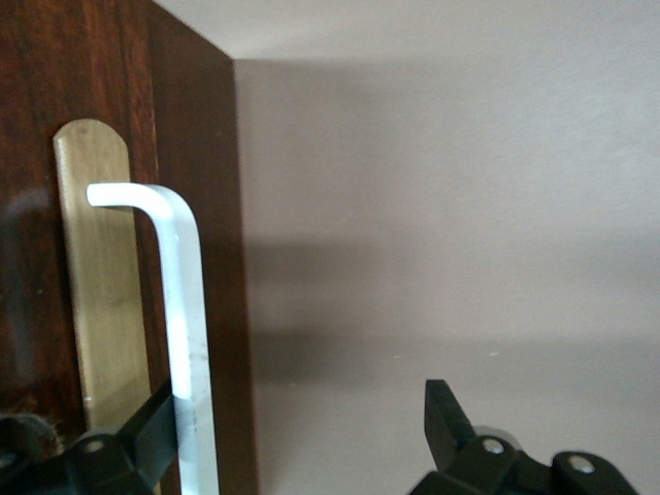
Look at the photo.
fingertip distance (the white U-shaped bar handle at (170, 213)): 9.3 cm
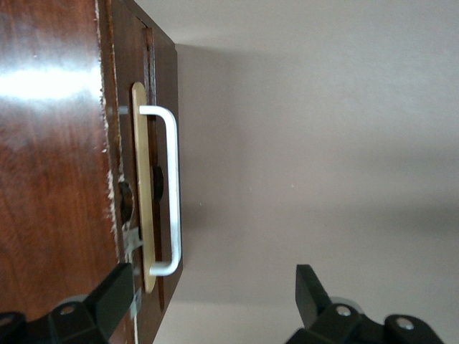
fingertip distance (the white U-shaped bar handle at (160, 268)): 13.3 cm
